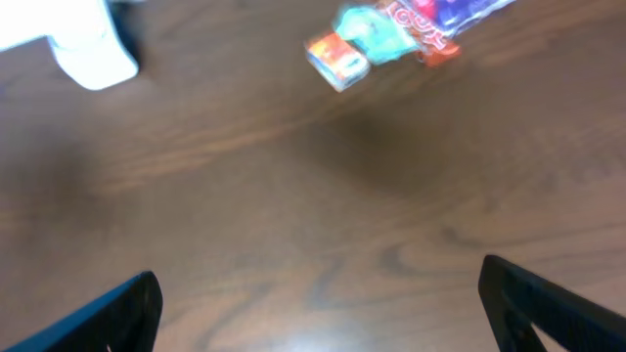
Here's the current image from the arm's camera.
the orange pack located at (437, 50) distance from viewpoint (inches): 16.0
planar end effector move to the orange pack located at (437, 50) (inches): right 6.4 and up 1.9
